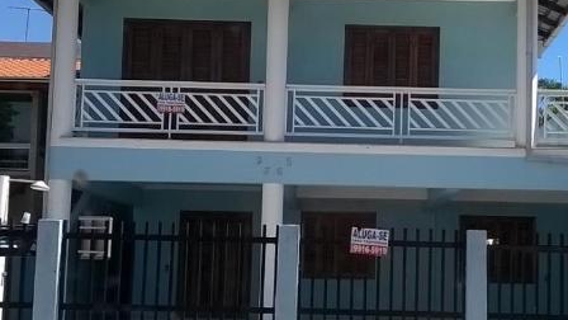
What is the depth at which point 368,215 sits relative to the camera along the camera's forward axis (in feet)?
63.4

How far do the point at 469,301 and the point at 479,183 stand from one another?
6.42m

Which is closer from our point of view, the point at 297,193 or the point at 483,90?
the point at 483,90

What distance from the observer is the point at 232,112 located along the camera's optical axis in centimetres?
1658

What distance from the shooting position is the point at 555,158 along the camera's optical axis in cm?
1534

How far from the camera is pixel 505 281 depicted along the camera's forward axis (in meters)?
18.5

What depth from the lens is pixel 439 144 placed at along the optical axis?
53.7ft

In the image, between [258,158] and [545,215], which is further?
[545,215]

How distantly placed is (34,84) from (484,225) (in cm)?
940

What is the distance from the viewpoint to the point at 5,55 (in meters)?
26.7

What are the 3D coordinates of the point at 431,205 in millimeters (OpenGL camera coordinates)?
(2874, -875, -19262)

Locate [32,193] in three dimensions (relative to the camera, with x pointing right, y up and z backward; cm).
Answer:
(-472, -64, -1957)

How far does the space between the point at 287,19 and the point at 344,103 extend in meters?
1.66

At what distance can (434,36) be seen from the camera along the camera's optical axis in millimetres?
17472

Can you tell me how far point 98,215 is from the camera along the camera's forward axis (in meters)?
19.0

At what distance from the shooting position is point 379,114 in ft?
55.4

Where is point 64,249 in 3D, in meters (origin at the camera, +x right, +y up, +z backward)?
(-2.12, -0.87, -10.01)

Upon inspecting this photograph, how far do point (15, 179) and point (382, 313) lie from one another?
12.1 meters

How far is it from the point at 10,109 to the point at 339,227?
7.38 m

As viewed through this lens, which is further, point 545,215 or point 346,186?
point 545,215

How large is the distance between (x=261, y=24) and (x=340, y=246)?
427cm
